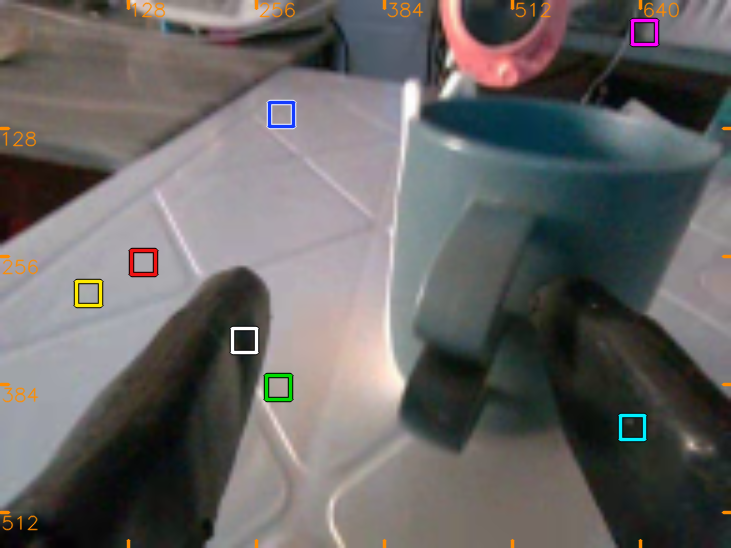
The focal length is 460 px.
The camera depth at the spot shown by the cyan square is 0.068 m.
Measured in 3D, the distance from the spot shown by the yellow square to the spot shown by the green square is 0.086 m.
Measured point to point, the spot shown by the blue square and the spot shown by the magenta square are 0.385 m apart.
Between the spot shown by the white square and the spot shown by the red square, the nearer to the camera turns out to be the spot shown by the white square.
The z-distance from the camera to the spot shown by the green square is 0.150 m.
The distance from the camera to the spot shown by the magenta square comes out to 0.478 m.
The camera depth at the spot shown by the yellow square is 0.176 m.
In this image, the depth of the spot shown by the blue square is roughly 0.404 m.
